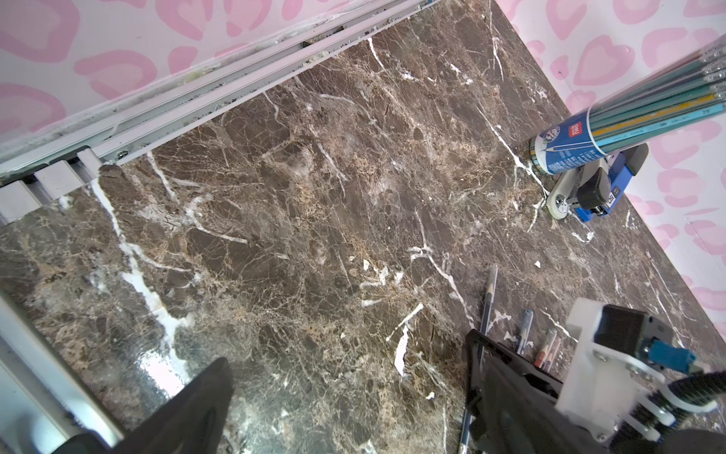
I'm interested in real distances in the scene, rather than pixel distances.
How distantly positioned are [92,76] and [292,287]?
0.249 meters

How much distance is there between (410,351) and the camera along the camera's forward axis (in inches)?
10.37

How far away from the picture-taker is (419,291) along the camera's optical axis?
28.2 centimetres

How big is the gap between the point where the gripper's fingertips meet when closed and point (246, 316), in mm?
155

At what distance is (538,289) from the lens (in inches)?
13.68

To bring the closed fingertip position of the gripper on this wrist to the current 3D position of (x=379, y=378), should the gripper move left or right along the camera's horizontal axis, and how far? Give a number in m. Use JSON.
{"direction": "right", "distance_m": 0.024}

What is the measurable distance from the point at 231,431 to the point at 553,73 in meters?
0.683

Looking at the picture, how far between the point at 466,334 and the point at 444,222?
124 millimetres

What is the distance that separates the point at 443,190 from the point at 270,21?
289 mm

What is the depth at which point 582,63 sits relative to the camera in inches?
17.66

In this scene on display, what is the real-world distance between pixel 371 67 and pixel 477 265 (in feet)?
0.885

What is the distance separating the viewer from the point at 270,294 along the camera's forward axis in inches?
8.97

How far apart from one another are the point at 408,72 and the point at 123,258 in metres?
0.364

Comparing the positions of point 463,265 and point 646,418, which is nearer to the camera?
point 646,418

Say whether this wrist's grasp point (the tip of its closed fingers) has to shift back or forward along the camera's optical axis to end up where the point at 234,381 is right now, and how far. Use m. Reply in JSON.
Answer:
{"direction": "forward", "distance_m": 0.110}

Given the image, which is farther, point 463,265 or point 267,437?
point 463,265

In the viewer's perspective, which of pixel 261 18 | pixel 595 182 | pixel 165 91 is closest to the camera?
pixel 165 91

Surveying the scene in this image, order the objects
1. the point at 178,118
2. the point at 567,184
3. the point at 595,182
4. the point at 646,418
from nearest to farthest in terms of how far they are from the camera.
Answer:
the point at 646,418, the point at 178,118, the point at 595,182, the point at 567,184

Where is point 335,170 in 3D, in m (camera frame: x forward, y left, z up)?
(0.275, 0.021, 0.056)

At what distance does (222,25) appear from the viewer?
0.274m

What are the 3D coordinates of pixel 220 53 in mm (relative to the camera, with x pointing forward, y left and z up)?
(292, 154, 186)

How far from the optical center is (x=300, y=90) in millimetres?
279

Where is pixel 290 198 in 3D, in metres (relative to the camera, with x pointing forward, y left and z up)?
(0.252, 0.063, 0.025)

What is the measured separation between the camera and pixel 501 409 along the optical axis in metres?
0.083

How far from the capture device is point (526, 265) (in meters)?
0.348

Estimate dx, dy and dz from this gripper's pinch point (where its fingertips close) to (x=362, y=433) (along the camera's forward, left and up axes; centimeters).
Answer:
(13.6, -0.7, -12.6)

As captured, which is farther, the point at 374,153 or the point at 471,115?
the point at 471,115
